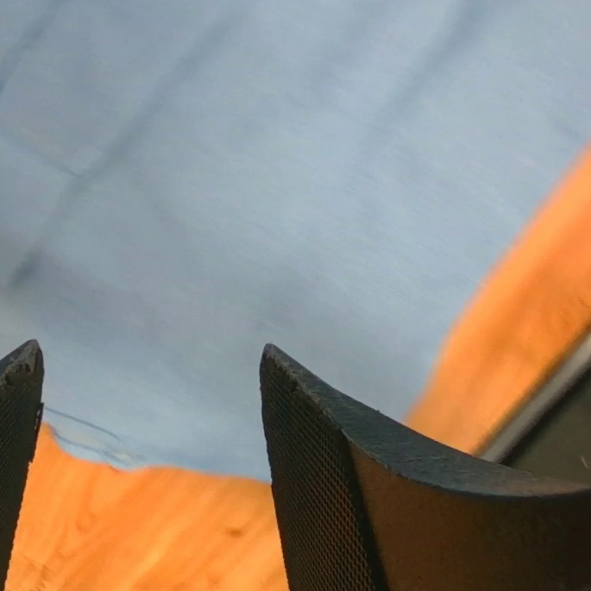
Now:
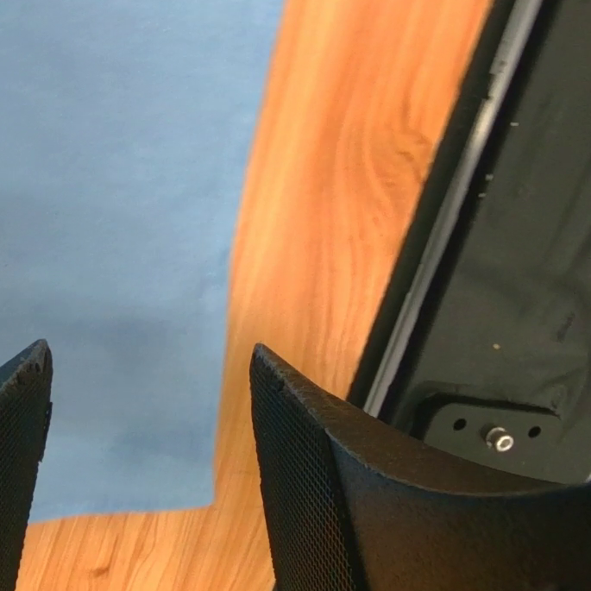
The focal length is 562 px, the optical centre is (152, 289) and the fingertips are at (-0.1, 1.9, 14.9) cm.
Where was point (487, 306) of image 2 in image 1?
[587, 435]
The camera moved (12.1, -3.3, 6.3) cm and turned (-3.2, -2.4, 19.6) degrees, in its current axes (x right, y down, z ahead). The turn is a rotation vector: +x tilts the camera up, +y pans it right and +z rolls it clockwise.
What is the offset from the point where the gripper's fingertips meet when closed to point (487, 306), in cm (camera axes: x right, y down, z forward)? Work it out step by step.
Same point in image 1: (587, 435)
Lens distortion: small
Without the rotation = (587, 435) rotated by (3.2, 2.4, -19.6) degrees = (643, 245)
Disparity in x = 643 - 487 = 156 px
Pixels from centre = 643 - 152 = 491 px
Depth = (focal length × move right - pixels from centre × move ahead) / disparity = (562 × 12.1 - 491 × 6.3) / 156 = (6800.2 - 3093.3) / 156 = 3706.9 / 156 = 23.8 cm
Right of the camera = (x - centre x) × depth / focal length = (487 - 152) × 23.8 / 562 = 14.2 cm
Down from the camera = (y - centre y) × depth / focal length = (306 - 289) × 23.8 / 562 = 0.7 cm
Offset = (right, down, depth) - fingertips = (14.2, 0.7, 23.8) - (-0.1, 1.9, 14.9) = (14.3, -1.2, 8.9) cm
Would the fingertips close on that exact spot? no
